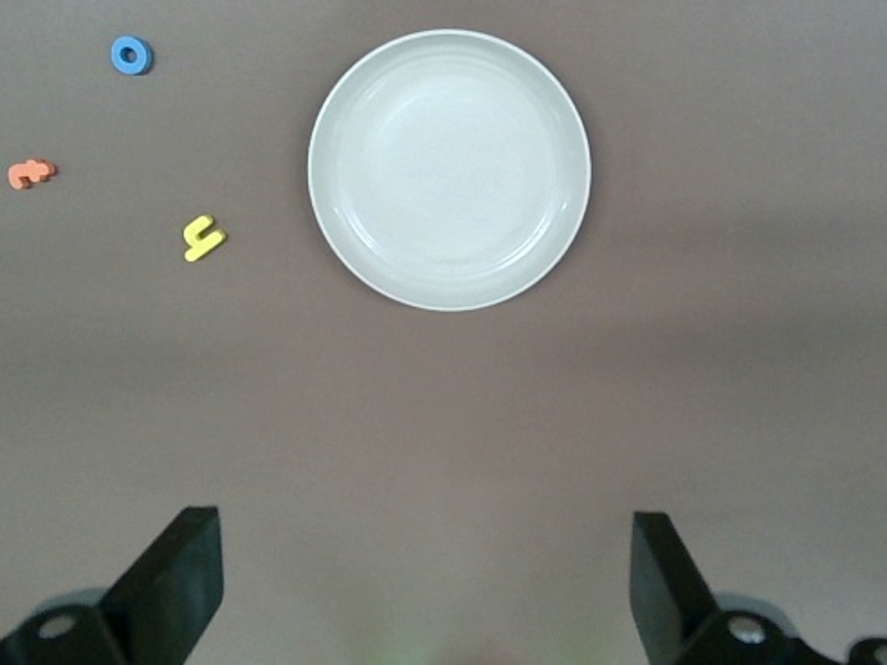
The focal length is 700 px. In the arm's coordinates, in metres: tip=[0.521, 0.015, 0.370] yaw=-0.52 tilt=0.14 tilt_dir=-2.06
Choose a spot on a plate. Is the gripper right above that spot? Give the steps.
Plate: pixel (451, 152)
Spot straight below the gripper: (456, 226)
Error right in the image ≈ -0.002 m
Error up in the image ≈ 0.055 m
Image right, in the arm's axes = (cos(yaw), sin(yaw)) = (cos(-0.52), sin(-0.52)) = (0.868, -0.497)
Image up, in the arm's axes = (-sin(yaw), cos(yaw)) = (0.497, 0.868)
Move = error right × image right + error up × image up = -0.002 × (0.868, -0.497) + 0.055 × (0.497, 0.868) = (0.026, 0.049) m
New position = tip + move = (0.521, 0.015) + (0.026, 0.049) = (0.547, 0.064) m
Distance to move = √(0.026² + 0.049²) = 0.055 m
Lined up (within 0.02 m)? 0.055 ≥ 0.02, so no
